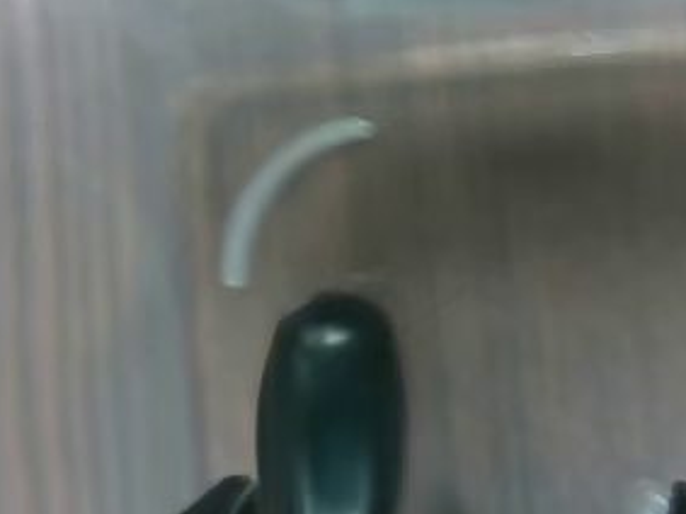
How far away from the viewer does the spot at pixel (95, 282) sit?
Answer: Roughly 15.3 centimetres
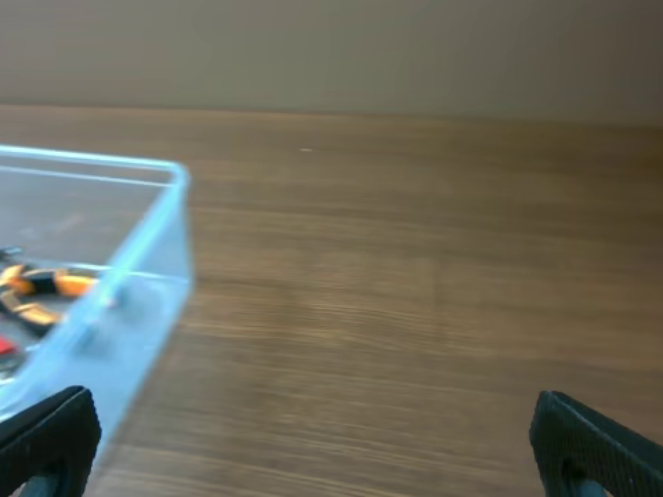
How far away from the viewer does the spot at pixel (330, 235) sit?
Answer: Roughly 39.5 centimetres
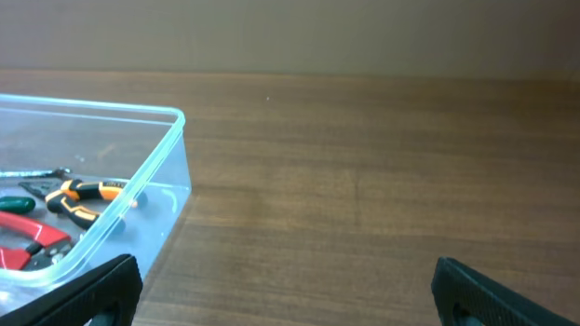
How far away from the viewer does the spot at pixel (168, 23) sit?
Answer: Roughly 56.7 centimetres
